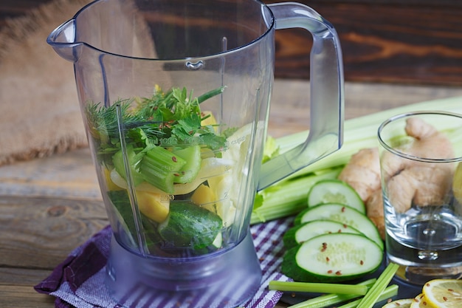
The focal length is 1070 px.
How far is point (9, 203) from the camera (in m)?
0.87
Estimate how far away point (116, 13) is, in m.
0.74
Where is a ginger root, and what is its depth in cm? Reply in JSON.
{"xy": [402, 173], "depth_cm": 74.4}
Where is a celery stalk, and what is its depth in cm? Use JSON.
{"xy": [318, 287], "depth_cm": 73.3}
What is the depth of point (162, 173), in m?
0.68
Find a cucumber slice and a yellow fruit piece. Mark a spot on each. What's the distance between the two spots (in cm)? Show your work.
Cucumber slice: at (332, 258), depth ≈ 74.9 cm
Yellow fruit piece: at (153, 205), depth ≈ 69.7 cm
Gap in the image plane ≈ 12.8 cm
Depth gap = 74.9 − 69.7 = 5.2 cm
Straight-line distance = √(gap in the image plane² + depth gap²) = √(12.8² + 5.2²) = 13.8 cm
